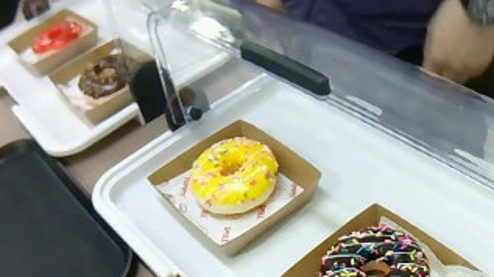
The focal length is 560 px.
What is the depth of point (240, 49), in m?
0.43
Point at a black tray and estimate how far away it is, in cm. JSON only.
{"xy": [5, 257], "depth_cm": 56.6}
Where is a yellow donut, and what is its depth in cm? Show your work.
Position in the image: (234, 176)
Edges: (190, 175), (276, 175)
Span in the image = 276 - 190 = 86 px
Actual span ≈ 9.0 cm
Distance from the camera = focal length · actual span / span in the image = 560 · 9.0 / 86 = 58.6 cm
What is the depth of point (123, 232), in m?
0.54
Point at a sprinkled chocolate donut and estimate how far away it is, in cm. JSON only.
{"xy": [376, 269], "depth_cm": 46.1}
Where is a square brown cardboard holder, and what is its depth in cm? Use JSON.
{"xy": [296, 168], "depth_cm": 58.2}
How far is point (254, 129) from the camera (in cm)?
62.2
